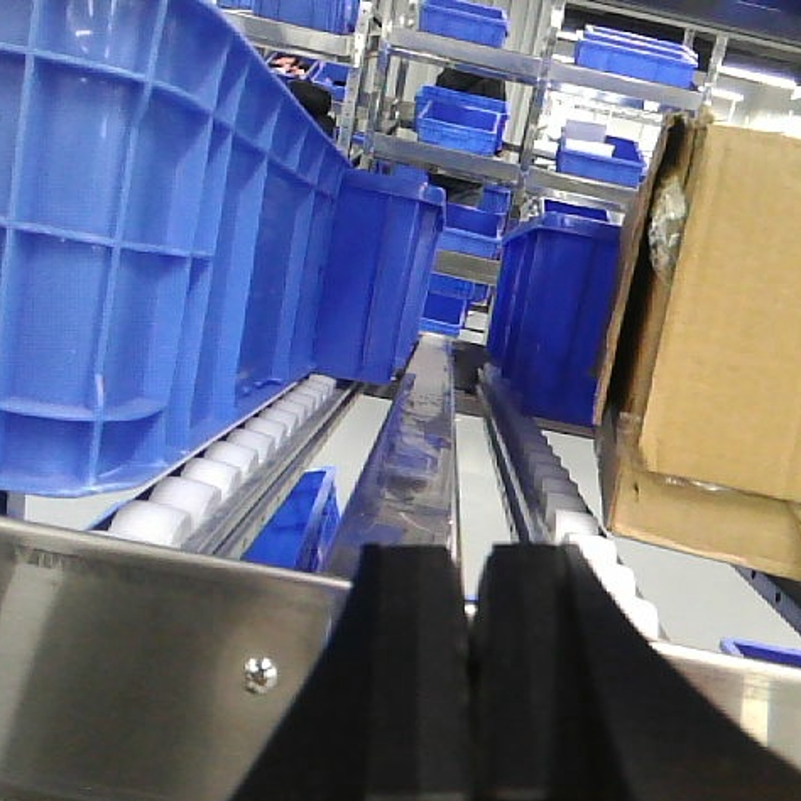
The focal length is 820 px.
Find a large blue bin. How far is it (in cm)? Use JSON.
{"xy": [558, 271], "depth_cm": 70.4}
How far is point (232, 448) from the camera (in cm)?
40.0
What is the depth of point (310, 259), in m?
0.57
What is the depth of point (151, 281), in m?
0.28
